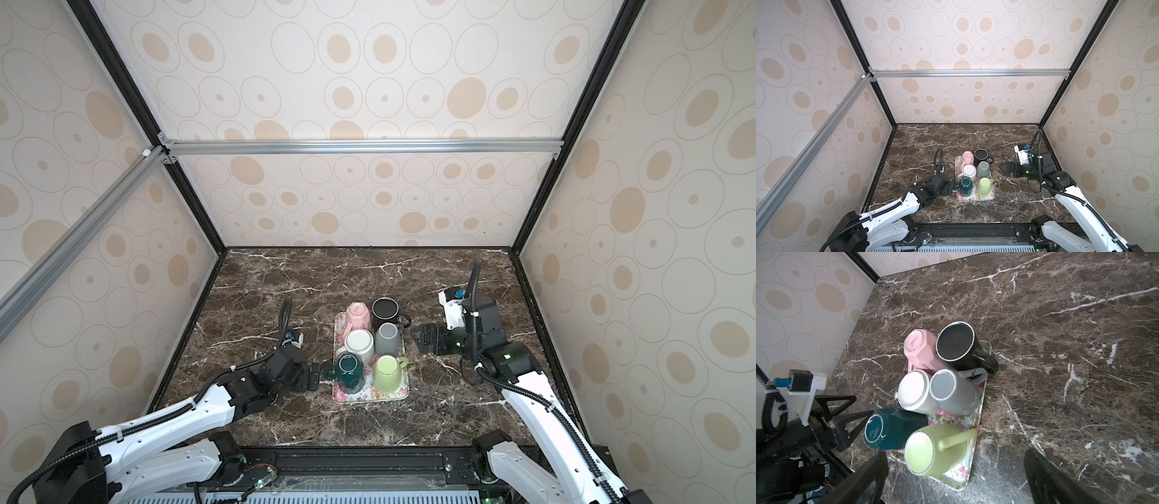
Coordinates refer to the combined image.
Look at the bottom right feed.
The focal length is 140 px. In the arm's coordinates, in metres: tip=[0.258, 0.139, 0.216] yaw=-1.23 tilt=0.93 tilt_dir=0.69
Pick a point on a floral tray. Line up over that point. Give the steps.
Floral tray: pixel (958, 481)
Going straight down, the gripper lands at: (1000, 444)
Gap right in the picture ≈ -0.086 m
Gap up in the picture ≈ -0.063 m
Picture right, in the arm's axes = (cos(yaw), sin(yaw)) = (cos(-1.23), sin(-1.23)) = (0.334, -0.942)
Picture up, in the arm's axes = (-sin(yaw), cos(yaw)) = (0.942, 0.334)
Move = gap right · picture right + gap up · picture up = -0.086 · (0.334, -0.942) + (-0.063) · (0.942, 0.334) = (-0.088, 0.060) m
Goal = tip + move = (0.258, 0.139) + (-0.088, 0.060) = (0.170, 0.199) m
Distance to move = √((-0.088)² + 0.060²) = 0.107 m
Lined up already (within 0.02 m)? 0.107 ≥ 0.02, so no
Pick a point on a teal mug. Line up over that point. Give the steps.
Teal mug: pixel (891, 428)
Going straight down, the gripper lands at: (1000, 444)
Gap right in the picture ≈ -0.175 m
Gap up in the picture ≈ 0.026 m
Picture right, in the arm's axes = (cos(yaw), sin(yaw)) = (cos(-1.23), sin(-1.23)) = (0.334, -0.942)
Picture up, in the arm's axes = (-sin(yaw), cos(yaw)) = (0.942, 0.334)
Move = gap right · picture right + gap up · picture up = -0.175 · (0.334, -0.942) + 0.026 · (0.942, 0.334) = (-0.034, 0.174) m
Goal = tip + move = (0.258, 0.139) + (-0.034, 0.174) = (0.224, 0.313) m
Distance to move = √((-0.034)² + 0.174²) = 0.177 m
Lined up already (within 0.02 m)? 0.177 ≥ 0.02, so no
